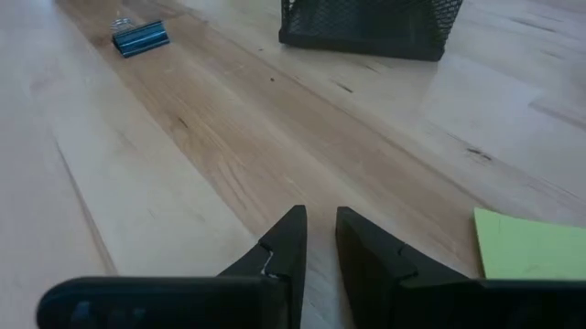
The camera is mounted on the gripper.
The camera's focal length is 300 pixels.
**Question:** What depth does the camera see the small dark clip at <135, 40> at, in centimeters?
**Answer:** about 19.8 cm

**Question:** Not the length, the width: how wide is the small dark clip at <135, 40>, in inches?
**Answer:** about 0.6 in

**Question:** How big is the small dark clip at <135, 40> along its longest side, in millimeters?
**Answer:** about 33 mm

